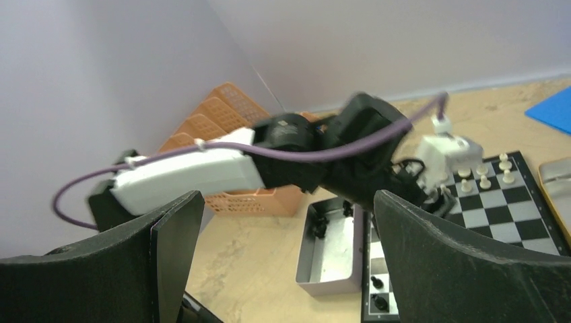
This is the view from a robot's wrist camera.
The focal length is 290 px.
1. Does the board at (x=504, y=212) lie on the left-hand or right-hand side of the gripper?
right
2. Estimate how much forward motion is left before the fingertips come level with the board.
0.139 meters
